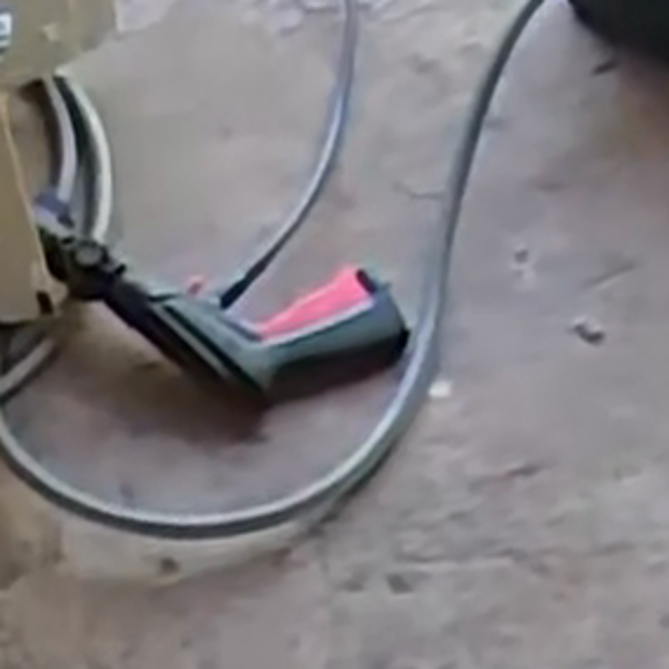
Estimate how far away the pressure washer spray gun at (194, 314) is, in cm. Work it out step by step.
Edge pixels: (48, 265), (410, 333)
Real size ~ 28.7 cm
Size in pixels = sqrt((410 - 48)**2 + (333 - 265)**2) = 368 px
Focal length ~ 1830 px
Distance = focal length * real size / size in pixels = 1830 * 28.7 / 368 = 142.7 cm
